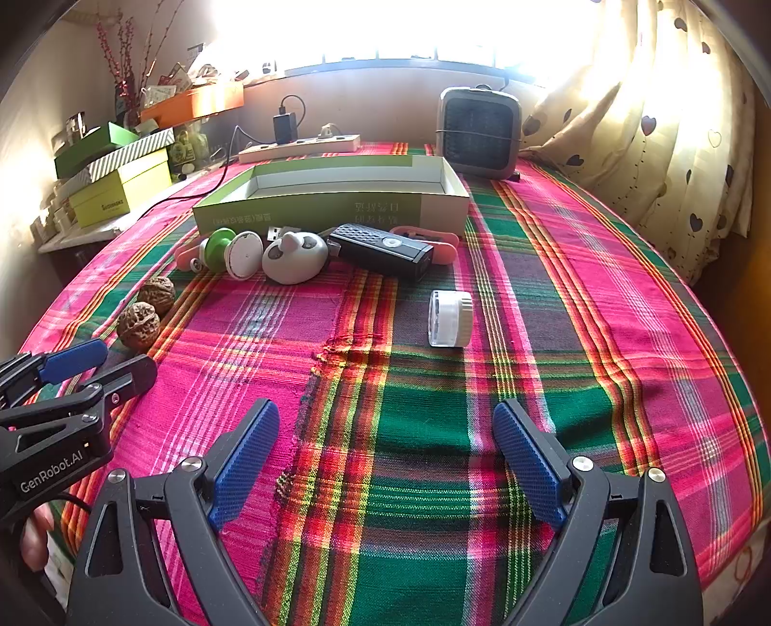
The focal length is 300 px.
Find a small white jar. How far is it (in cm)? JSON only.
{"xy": [450, 318], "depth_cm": 13.1}
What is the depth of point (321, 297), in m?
0.17
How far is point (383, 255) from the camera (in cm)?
17.5
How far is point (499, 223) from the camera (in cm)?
25.5
